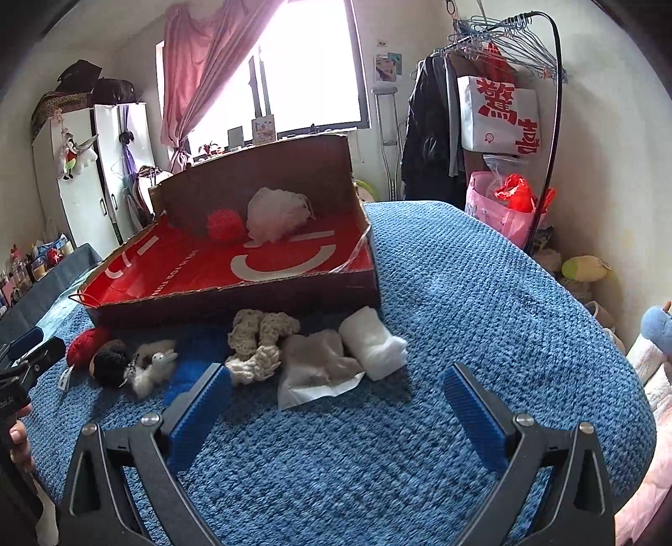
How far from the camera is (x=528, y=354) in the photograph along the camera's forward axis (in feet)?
0.460

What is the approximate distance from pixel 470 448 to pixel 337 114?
6.862ft

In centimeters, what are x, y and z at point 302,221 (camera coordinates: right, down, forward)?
(-4.8, -9.8, 35.2)

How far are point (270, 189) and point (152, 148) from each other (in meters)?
2.184

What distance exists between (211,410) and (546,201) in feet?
3.053

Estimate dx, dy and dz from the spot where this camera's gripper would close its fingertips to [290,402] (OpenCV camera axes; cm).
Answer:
(-2.9, 2.9, 1.3)

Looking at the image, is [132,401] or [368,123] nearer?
[132,401]

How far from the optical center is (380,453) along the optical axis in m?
0.110

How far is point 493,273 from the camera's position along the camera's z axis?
0.748 ft

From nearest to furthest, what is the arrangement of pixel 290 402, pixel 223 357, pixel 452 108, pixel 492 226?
pixel 290 402 → pixel 223 357 → pixel 492 226 → pixel 452 108

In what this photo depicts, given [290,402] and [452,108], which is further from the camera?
[452,108]

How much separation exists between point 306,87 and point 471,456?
7.202 feet

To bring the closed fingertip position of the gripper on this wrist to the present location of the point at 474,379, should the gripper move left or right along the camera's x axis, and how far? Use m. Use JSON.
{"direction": "right", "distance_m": 0.053}

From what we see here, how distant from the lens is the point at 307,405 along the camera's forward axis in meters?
0.140

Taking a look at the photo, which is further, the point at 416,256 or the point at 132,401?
the point at 416,256

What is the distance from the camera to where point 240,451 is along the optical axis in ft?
0.380

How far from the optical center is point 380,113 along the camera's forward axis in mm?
1498

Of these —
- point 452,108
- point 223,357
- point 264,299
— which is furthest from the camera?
point 452,108

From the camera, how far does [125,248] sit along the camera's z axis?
0.293 meters

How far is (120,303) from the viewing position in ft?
0.629

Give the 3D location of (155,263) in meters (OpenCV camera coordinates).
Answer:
(-0.288, -0.045, 0.334)

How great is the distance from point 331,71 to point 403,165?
119.6cm

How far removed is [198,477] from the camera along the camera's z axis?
0.326 ft

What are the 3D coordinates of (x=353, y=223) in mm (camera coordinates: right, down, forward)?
(25, -99, 367)

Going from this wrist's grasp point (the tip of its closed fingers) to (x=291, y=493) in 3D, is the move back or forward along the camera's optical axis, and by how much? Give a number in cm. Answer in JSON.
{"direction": "back", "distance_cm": 3.4}

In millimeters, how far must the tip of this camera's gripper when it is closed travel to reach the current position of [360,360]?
30

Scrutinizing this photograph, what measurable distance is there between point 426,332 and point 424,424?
7.5 centimetres
